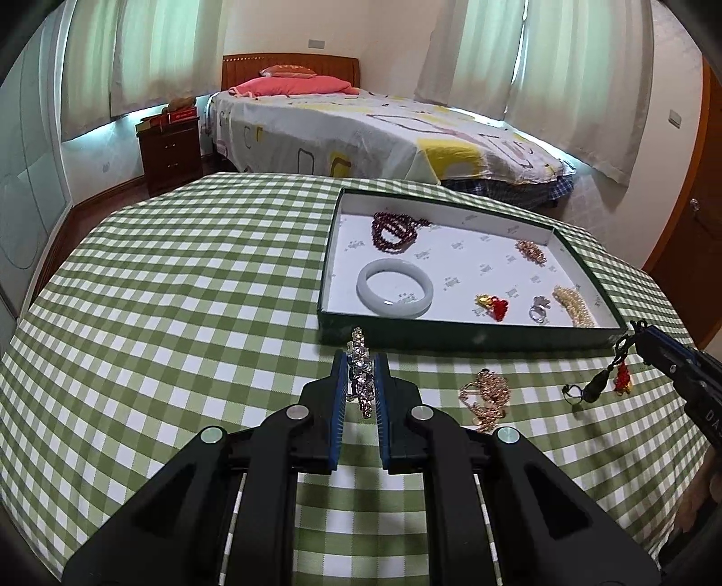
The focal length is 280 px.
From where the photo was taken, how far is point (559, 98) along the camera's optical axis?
1.00 metres

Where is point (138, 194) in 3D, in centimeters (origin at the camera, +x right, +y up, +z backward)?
(-166.0, 71.8, -147.8)

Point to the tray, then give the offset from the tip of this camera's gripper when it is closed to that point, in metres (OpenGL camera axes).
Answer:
(469,336), offset (0.080, 0.001, -0.062)

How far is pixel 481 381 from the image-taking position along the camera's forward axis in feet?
0.61

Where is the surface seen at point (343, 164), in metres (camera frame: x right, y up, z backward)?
(-0.044, 0.317, -0.645)

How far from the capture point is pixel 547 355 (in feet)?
0.69

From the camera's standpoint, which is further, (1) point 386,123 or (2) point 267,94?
(2) point 267,94

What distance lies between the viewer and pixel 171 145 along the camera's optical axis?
1377 mm

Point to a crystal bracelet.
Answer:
[361, 383]

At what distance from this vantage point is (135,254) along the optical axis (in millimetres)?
253

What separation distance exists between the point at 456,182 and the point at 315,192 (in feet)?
1.20

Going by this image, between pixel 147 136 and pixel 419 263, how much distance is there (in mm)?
1995

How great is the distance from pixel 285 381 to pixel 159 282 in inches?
6.81

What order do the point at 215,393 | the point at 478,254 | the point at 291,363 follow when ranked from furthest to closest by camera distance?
the point at 478,254
the point at 291,363
the point at 215,393

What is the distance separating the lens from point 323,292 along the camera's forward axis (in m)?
0.20

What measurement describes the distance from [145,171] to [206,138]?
605 mm

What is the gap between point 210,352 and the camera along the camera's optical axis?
0.18m

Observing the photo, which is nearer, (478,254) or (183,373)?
(183,373)

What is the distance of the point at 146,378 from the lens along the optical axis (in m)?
0.15
